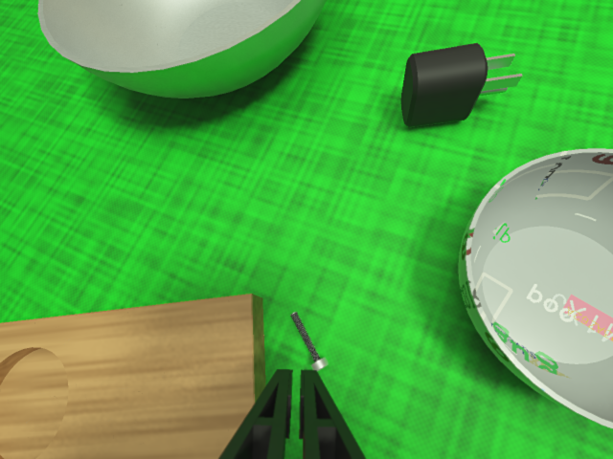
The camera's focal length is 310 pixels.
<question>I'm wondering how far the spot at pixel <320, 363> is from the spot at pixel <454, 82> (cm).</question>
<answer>Approximately 14.1 cm</answer>
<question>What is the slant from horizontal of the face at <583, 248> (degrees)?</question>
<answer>Approximately 0 degrees</answer>
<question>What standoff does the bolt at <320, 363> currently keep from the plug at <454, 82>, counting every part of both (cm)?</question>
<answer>Approximately 11.5 cm</answer>
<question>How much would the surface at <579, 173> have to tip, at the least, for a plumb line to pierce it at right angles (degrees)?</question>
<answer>Approximately 78 degrees</answer>
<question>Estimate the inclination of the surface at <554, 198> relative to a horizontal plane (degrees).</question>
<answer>Approximately 57 degrees</answer>
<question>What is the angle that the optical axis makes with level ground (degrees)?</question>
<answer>Approximately 68 degrees</answer>
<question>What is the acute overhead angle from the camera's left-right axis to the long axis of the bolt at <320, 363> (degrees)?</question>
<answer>Approximately 61 degrees</answer>
